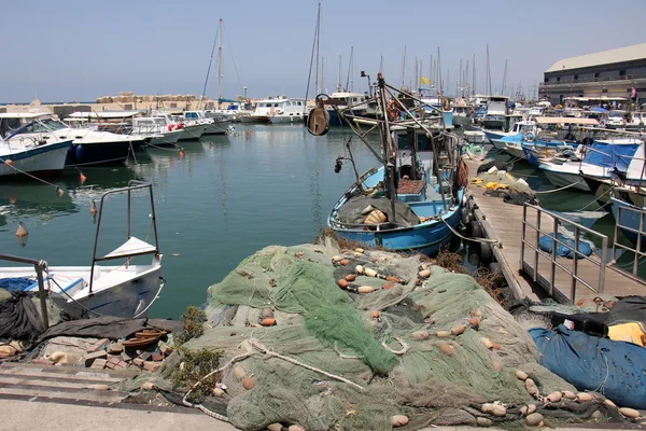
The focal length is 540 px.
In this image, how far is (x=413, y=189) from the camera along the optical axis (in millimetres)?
13680

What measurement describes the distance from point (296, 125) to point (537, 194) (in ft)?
148

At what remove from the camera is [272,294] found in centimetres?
654

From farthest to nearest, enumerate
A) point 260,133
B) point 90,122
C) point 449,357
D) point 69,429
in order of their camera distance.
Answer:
point 260,133, point 90,122, point 449,357, point 69,429

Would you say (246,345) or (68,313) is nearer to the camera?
(246,345)

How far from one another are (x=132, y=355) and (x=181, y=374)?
165 centimetres

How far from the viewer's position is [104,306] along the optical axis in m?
7.95

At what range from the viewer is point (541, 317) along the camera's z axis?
608cm

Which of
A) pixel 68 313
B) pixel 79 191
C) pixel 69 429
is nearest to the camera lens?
pixel 69 429

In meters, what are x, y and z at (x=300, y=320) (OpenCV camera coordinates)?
(-0.24, 1.13, 5.76)

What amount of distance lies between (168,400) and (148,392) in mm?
231

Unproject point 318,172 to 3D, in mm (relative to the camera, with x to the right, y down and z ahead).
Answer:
(-260, -2280, 28719)

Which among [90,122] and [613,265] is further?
[90,122]

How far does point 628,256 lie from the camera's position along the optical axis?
14.0 meters

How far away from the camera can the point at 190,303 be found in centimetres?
1041

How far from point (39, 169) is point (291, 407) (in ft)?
84.8

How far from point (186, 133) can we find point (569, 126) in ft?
94.8

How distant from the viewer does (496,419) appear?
13.7 ft

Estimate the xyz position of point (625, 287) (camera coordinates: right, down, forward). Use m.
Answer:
(4.42, 1.05, 7.83)

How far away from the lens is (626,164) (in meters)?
19.9

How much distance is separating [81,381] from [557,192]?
22.8 m

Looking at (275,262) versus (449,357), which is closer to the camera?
(449,357)

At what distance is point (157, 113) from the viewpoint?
47.4 m
